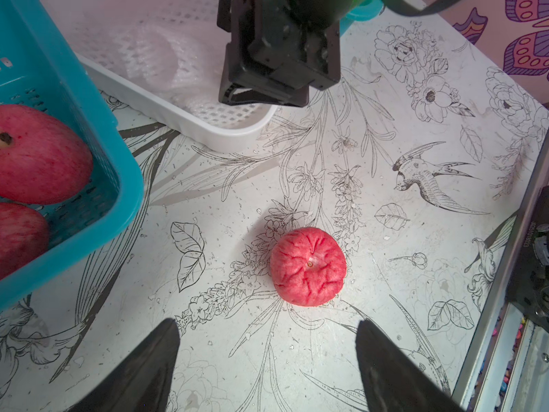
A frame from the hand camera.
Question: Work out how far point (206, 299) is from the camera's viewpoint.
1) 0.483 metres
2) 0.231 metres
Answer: 2)

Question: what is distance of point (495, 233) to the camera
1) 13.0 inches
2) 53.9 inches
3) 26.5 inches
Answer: 1)

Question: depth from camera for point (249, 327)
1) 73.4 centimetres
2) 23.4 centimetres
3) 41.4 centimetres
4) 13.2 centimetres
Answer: 2)

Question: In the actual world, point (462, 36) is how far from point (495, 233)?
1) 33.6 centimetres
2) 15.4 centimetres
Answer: 1)

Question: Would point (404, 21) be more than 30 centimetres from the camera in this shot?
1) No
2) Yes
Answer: 2)

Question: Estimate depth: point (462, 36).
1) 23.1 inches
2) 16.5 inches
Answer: 2)

